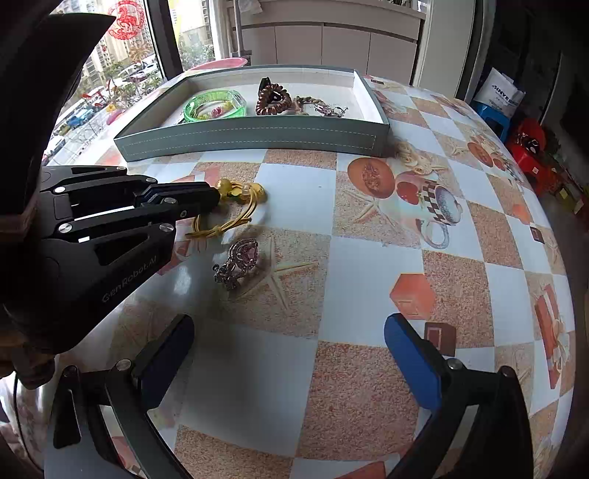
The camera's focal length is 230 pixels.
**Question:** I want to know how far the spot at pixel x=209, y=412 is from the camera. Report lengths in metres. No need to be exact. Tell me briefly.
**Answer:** 0.09 m.

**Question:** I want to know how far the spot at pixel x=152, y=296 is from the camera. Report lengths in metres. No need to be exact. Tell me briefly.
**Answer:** 0.12 m.

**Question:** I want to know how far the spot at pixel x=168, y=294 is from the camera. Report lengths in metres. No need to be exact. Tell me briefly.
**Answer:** 0.13 m.

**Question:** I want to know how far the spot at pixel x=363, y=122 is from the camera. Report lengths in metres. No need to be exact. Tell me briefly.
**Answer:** 0.16 m.

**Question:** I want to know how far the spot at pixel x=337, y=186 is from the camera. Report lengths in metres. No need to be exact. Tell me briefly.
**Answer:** 0.17 m.

